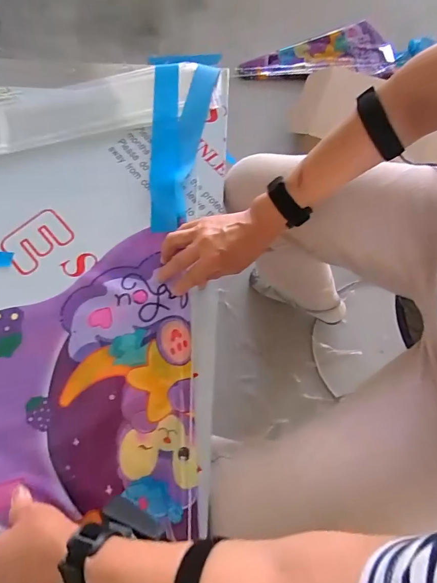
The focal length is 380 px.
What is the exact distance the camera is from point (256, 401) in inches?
36.37

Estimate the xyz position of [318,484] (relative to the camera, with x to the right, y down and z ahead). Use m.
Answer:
(0.116, 0.221, 0.457)

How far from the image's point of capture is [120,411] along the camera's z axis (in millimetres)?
488

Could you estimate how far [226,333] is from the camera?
950 mm

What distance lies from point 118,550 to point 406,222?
47.4 centimetres

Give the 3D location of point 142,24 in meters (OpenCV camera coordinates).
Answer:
(-0.251, -0.885, 1.210)

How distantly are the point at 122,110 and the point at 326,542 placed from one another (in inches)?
23.45

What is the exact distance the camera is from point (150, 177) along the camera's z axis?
56.9 centimetres

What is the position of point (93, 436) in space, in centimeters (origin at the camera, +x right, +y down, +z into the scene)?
(-15.4, 17.8, 48.0)

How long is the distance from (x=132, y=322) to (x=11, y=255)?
0.663 ft

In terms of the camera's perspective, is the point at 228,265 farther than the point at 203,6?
No

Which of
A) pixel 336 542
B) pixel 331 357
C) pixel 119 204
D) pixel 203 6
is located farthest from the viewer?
pixel 203 6

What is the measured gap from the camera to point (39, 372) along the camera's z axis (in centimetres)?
49.6

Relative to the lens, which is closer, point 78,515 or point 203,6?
point 78,515

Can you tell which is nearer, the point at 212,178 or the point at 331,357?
the point at 212,178

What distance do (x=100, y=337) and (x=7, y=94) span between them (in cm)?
43.2

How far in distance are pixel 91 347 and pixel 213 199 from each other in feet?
0.887

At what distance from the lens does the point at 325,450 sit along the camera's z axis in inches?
18.48

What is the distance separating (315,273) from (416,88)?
1.434 ft

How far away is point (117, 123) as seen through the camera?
580mm

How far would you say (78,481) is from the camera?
0.466 meters

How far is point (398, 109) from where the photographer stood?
0.362 m

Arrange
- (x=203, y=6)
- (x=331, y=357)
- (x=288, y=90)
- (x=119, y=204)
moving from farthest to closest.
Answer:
1. (x=203, y=6)
2. (x=288, y=90)
3. (x=331, y=357)
4. (x=119, y=204)
